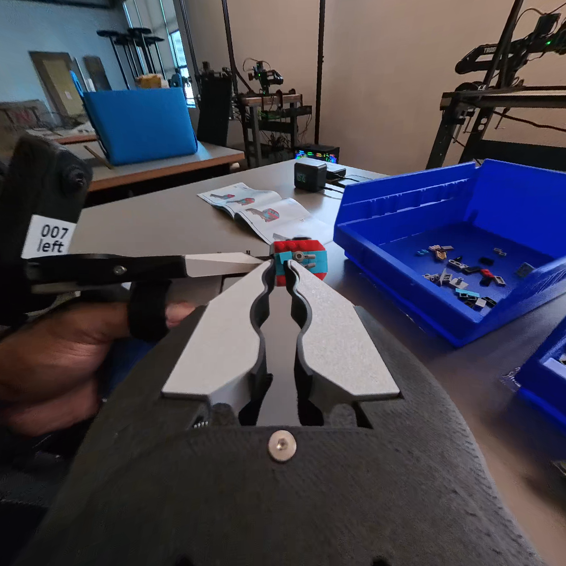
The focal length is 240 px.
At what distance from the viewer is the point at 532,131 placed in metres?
1.743

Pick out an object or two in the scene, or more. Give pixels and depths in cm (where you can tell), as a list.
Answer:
- black box (309, 176): 57.5 cm
- blue bin (398, 196): 34.3 cm
- model (303, 260)
- open instruction booklet (269, 211): 46.4 cm

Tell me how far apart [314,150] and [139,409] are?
2847 millimetres

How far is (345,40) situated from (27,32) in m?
5.556

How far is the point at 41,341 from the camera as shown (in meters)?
0.140

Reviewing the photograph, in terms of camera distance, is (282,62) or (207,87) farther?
(282,62)

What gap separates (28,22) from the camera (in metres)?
4.028

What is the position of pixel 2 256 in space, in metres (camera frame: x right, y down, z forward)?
(-0.177, -0.017, 0.150)

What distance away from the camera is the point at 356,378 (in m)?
0.069

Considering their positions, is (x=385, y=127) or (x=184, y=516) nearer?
(x=184, y=516)

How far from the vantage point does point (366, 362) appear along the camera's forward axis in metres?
0.074

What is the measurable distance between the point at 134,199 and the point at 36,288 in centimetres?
54.0

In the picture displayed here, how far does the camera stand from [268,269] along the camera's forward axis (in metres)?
0.121

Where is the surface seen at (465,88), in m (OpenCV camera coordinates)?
(0.907, -0.965, 1.177)

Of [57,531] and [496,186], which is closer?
[57,531]

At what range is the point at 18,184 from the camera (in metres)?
0.151

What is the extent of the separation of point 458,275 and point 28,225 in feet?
1.420

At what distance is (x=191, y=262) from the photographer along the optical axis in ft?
0.527
